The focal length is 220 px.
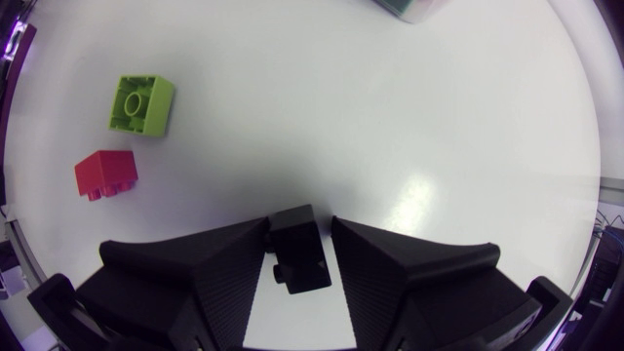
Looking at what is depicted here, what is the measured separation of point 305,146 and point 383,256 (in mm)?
67

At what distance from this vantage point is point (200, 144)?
0.111 metres

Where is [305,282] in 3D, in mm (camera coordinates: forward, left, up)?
(101, -1, -60)

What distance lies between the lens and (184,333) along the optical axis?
1.40 inches

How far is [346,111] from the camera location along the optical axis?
4.44 inches

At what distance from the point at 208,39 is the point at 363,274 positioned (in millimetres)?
149

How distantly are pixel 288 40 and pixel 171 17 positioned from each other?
0.293 ft

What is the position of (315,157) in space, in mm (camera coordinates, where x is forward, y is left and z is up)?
(113, -6, 3)

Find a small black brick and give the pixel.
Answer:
(299, 258)

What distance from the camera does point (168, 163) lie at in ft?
0.364

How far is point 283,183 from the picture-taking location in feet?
0.371

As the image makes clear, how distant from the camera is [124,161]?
101 millimetres

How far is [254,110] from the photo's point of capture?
112 mm

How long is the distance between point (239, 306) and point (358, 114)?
0.110 metres

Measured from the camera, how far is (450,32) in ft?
0.371
